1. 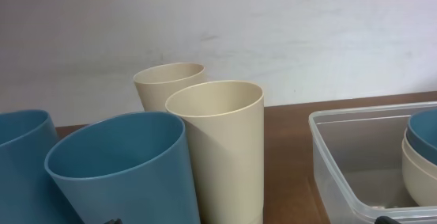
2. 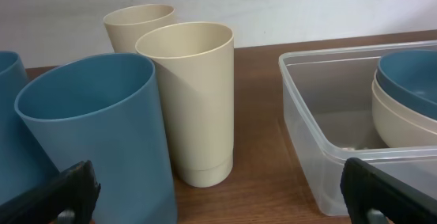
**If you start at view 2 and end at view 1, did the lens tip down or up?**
Up.

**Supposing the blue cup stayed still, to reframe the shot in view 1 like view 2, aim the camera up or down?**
Down.

